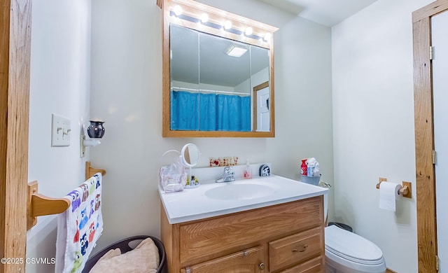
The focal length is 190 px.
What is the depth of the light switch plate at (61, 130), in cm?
69.8
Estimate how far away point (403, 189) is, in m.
1.48
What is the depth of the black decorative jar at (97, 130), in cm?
104.6
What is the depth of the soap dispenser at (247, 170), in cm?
157.9
